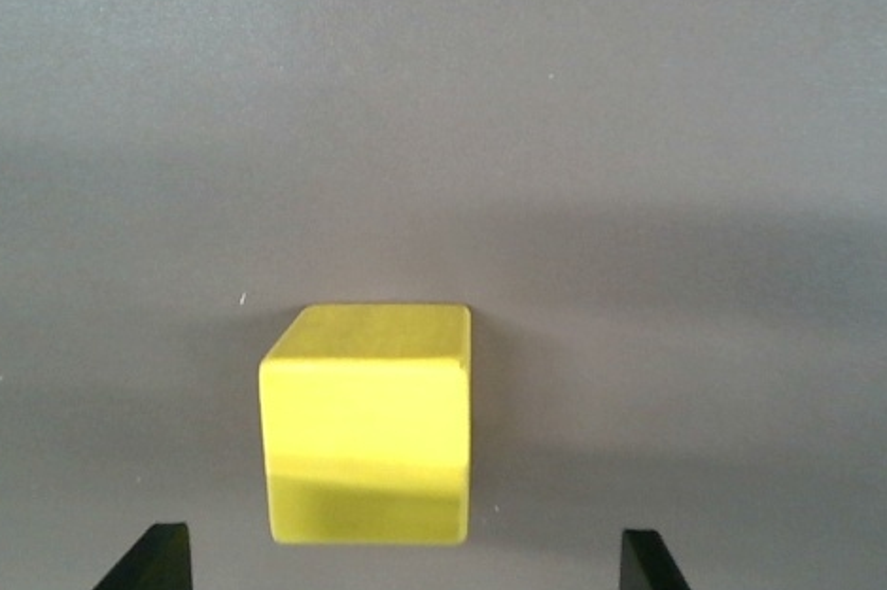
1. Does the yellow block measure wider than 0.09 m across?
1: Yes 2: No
2
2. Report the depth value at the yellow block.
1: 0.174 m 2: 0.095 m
1
